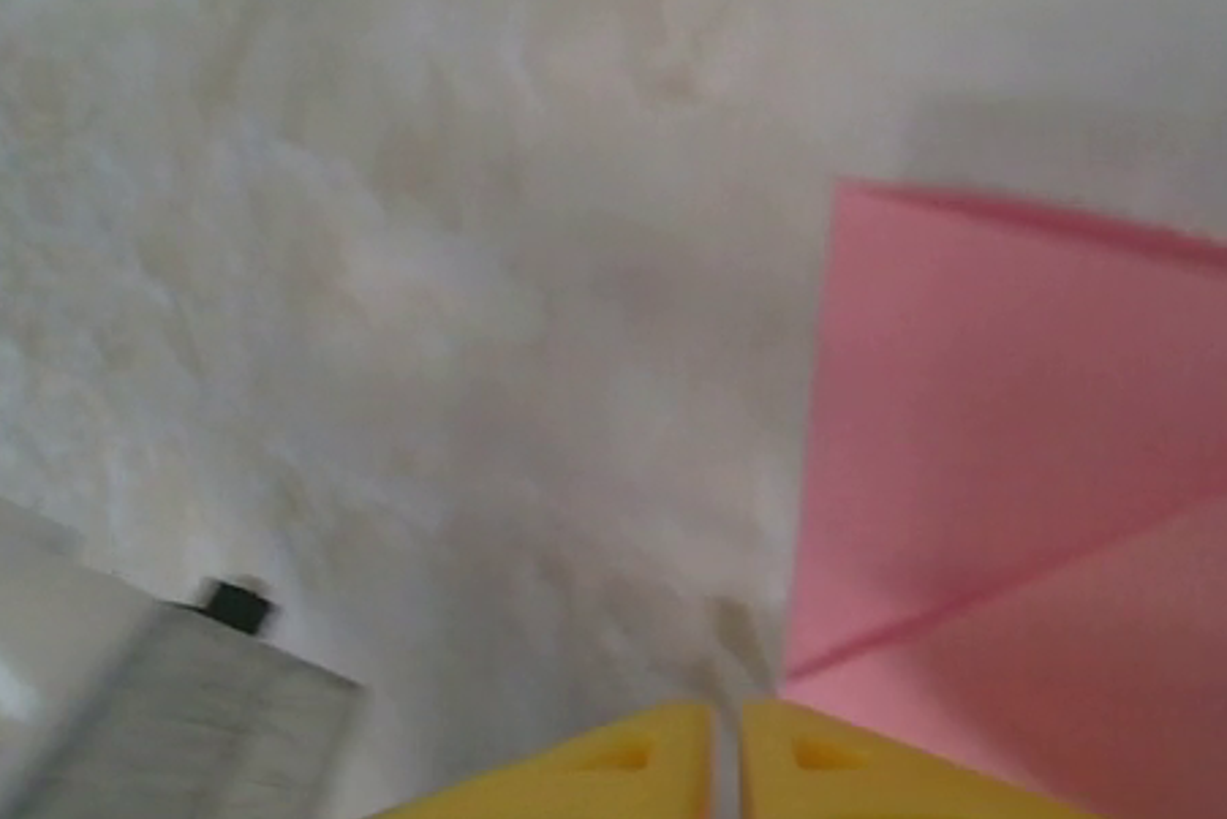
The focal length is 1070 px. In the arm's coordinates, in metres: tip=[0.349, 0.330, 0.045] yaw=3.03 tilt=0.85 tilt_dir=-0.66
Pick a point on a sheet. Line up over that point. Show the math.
Sheet: pixel (1157, 499)
Where the gripper would land: (912, 669)
Offset right in the picture ~ 0.026 m
Offset up in the picture ~ 0.021 m
Picture right, in the arm's axes = (cos(yaw), sin(yaw)) = (cos(3.03), sin(3.03)) = (-0.994, 0.111)
Picture up, in the arm's axes = (-sin(yaw), cos(yaw)) = (-0.111, -0.994)
Move = offset right * picture right + offset up * picture up = 0.026 * (-0.994, 0.111) + 0.021 * (-0.111, -0.994) = (-0.028, -0.018) m
New position = tip + move = (0.349, 0.330) + (-0.028, -0.018) = (0.321, 0.312) m
Distance to move = sqrt((-0.028)**2 + (-0.018)**2) = 0.033 m
Already lined up (within 0.02 m)? 0.033 >= 0.02, so no
